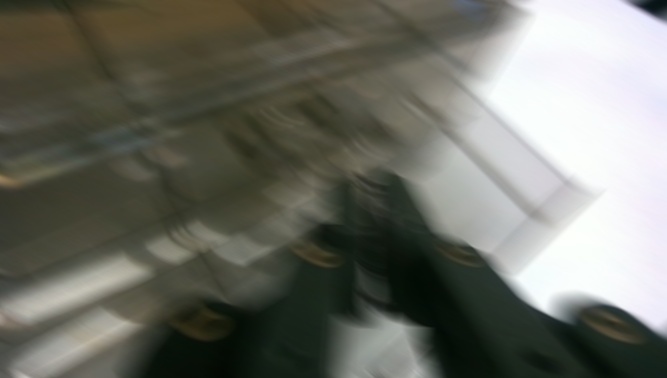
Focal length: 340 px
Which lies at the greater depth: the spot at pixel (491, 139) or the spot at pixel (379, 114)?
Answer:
the spot at pixel (491, 139)
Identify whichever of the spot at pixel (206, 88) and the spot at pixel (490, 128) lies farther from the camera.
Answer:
the spot at pixel (490, 128)
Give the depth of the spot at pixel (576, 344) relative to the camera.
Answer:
56 millimeters
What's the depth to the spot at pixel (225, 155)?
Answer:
97 millimeters
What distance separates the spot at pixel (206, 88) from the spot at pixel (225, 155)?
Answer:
22 millimeters
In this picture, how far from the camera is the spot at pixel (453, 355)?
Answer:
63 millimeters
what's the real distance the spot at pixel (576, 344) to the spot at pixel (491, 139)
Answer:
224 millimeters
